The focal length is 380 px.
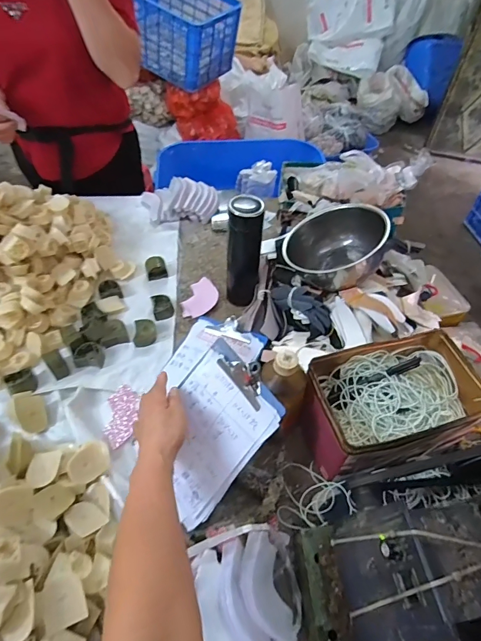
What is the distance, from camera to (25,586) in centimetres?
39.3

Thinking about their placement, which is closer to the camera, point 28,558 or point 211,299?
point 28,558

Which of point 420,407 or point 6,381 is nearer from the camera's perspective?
point 420,407

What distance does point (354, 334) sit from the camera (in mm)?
623

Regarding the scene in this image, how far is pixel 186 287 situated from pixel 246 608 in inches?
22.18

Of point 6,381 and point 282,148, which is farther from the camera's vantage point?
point 282,148

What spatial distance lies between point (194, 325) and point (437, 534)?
510 millimetres

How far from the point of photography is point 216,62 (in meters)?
1.898

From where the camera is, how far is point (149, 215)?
950 millimetres

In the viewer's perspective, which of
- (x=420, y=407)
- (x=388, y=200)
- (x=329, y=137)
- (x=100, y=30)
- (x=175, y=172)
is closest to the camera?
(x=420, y=407)

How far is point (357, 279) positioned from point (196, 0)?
202.5cm

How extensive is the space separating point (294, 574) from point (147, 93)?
2.284 metres

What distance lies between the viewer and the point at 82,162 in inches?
37.21

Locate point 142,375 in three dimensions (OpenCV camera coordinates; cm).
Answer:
(-17.3, 9.7, 66.3)

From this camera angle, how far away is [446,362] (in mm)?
581

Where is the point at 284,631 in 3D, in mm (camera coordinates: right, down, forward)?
(50, 353, 428)

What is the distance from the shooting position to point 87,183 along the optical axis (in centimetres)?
99.8

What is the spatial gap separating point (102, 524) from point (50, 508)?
0.066 m

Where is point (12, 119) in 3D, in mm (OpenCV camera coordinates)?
(-461, -406, 762)

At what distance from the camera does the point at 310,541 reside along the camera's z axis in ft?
1.476

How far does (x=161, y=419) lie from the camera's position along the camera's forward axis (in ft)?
1.530

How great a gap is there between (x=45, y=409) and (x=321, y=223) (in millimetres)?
582

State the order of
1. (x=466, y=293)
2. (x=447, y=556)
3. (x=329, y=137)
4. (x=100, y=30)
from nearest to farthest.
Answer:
(x=447, y=556), (x=100, y=30), (x=466, y=293), (x=329, y=137)
